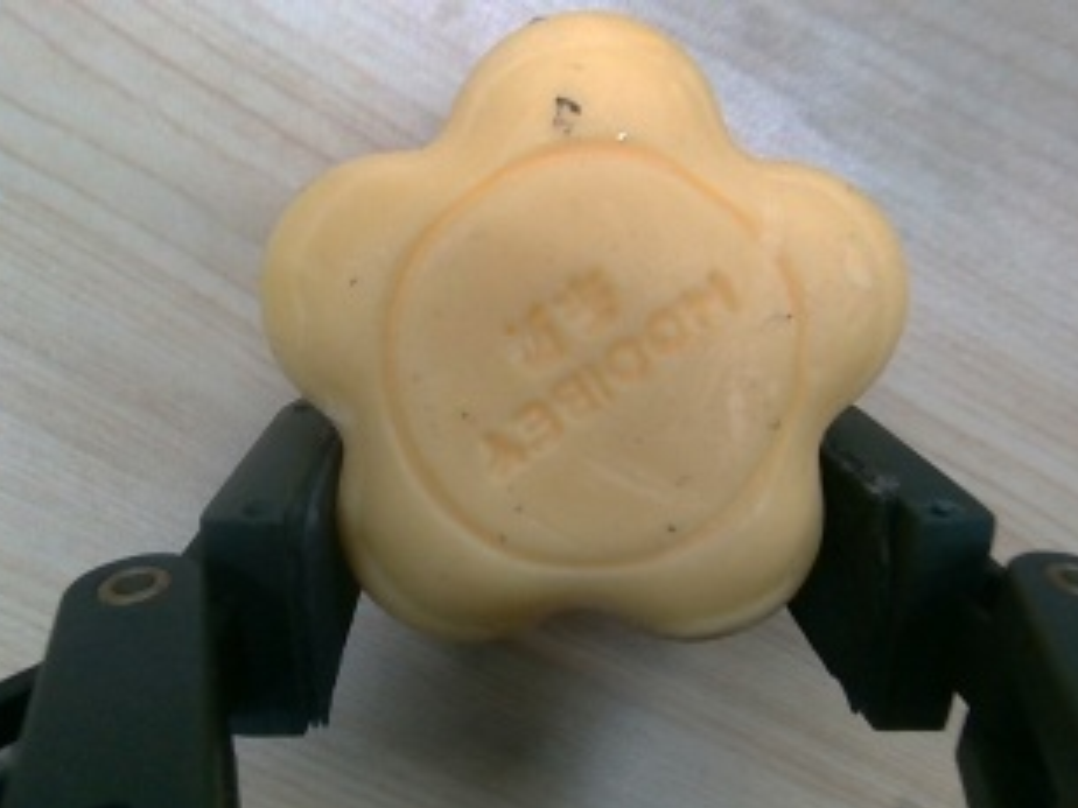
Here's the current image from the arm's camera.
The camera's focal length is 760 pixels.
the flower-shaped orange soap bar how wide
A rough figure will do. Write numbers in words. sixty-two millimetres
Depth reading at the flower-shaped orange soap bar? A rough figure will do. Write numbers in words. sixty-nine millimetres
